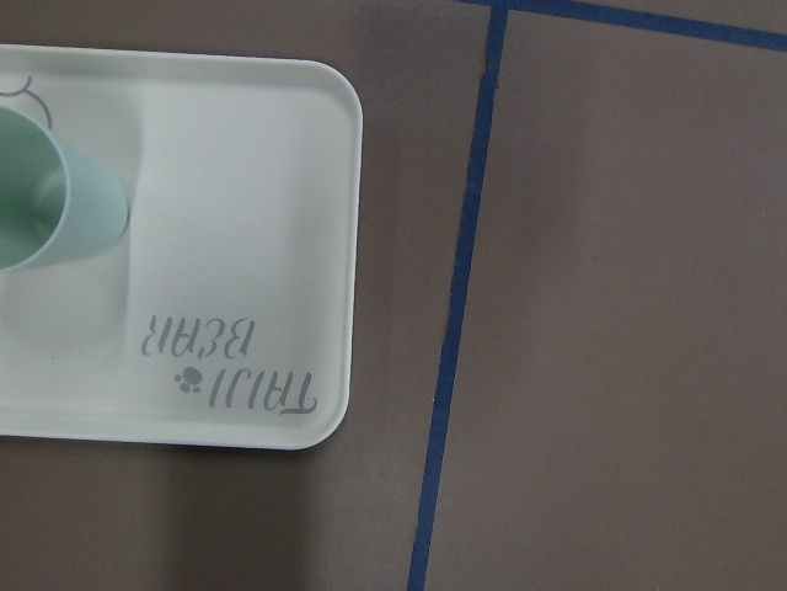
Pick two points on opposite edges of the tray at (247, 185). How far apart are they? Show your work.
Real size ≈ 22.9 cm
Edge pixels: (163, 444), (183, 54)
Apparent size = √((183 - 163)² + (444 - 54)²) = 391 px
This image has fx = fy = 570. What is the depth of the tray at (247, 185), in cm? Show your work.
Depth = focal length · real size / apparent size = 570 · 22.9 / 391 = 33.4 cm
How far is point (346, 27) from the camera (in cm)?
33.7
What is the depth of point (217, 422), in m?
0.341
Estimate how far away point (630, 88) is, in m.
0.343
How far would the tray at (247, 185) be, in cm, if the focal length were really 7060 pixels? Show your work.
Depth = focal length · real size / apparent size = 7060 · 22.9 / 391 = 413.5 cm
